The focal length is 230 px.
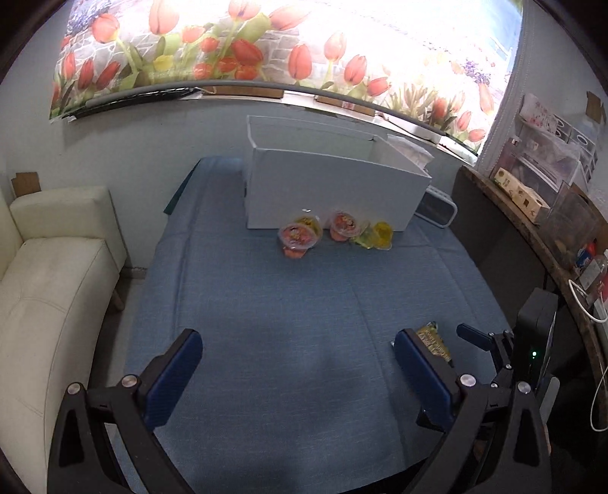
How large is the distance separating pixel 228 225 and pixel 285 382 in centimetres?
22.4

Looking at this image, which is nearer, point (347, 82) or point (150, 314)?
point (150, 314)

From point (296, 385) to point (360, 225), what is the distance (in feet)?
0.773

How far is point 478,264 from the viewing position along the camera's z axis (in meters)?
1.166

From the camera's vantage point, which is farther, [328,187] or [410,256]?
[410,256]

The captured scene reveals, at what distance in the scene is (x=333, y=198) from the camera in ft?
1.044

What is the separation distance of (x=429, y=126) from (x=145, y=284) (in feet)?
2.785

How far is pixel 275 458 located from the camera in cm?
14.1

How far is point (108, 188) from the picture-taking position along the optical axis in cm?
55.5

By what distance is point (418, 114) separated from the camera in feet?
1.814

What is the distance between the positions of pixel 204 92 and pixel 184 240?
0.503 metres

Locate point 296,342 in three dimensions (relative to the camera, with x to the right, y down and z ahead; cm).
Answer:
(-0.4, 7.9, 22.2)

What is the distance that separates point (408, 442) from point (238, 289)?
0.246 metres

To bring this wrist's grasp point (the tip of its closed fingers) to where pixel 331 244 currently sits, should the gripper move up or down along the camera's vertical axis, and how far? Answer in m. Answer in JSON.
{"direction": "up", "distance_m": 0.061}

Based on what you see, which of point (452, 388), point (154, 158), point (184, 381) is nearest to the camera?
point (452, 388)

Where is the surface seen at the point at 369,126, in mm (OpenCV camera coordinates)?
(201, -393, 571)

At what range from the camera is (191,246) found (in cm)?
27.9

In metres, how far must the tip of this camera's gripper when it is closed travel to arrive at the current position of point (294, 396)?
0.100

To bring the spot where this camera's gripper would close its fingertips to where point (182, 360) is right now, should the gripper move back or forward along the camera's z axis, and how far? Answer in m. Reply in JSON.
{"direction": "back", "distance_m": 0.045}

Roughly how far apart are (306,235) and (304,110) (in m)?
0.435

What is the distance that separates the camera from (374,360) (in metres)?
0.223

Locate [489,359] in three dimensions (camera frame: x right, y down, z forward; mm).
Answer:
(284, 145, 240)

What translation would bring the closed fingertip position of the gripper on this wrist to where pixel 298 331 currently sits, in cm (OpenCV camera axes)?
(-0.2, 3.5, 10.1)

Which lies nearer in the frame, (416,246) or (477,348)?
(477,348)

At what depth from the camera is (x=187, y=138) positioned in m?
0.522

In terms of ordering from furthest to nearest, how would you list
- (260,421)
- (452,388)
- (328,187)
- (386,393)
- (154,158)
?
(154,158), (328,187), (386,393), (260,421), (452,388)

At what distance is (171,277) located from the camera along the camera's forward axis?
0.241 meters
